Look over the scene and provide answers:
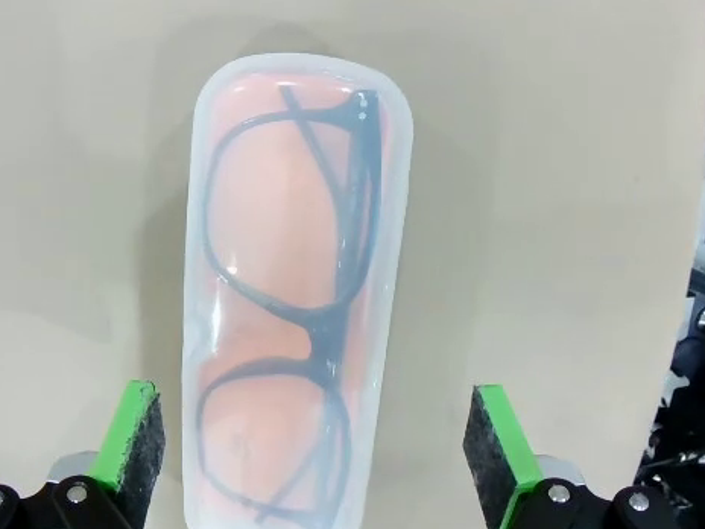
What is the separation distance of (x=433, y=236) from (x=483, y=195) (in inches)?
0.91

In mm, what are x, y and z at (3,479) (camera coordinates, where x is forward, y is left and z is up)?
(181, 141, -90)

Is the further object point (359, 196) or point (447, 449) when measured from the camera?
point (447, 449)

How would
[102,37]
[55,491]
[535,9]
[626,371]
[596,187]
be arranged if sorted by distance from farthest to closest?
[626,371] → [596,187] → [535,9] → [102,37] → [55,491]

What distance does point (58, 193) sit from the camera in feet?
0.527

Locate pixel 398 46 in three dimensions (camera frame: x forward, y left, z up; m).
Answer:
(0.171, -0.016, 0.071)

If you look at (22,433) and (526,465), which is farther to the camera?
(22,433)

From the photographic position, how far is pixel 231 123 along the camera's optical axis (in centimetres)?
16.3

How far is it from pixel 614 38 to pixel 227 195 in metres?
0.157

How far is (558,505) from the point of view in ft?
0.290

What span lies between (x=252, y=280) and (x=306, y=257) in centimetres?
1.9

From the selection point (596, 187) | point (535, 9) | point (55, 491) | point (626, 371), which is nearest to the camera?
point (55, 491)

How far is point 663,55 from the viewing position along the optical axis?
0.624 ft

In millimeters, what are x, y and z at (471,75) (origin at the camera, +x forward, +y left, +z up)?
(178, -41, 64)

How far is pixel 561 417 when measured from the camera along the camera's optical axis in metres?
0.222

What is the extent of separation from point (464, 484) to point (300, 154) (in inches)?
6.02

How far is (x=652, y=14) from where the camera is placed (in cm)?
18.5

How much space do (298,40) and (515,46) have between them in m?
0.077

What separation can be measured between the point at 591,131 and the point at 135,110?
0.163 metres

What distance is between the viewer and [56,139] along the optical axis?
0.513 feet

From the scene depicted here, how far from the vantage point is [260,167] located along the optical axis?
0.172 meters

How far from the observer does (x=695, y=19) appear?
0.189 meters
